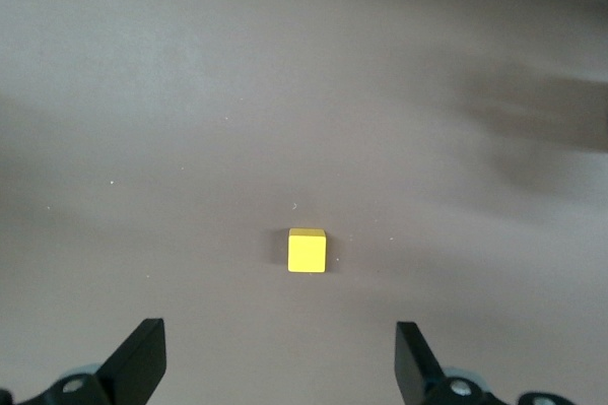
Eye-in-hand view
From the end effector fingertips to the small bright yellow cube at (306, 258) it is thirty-seven centimetres.
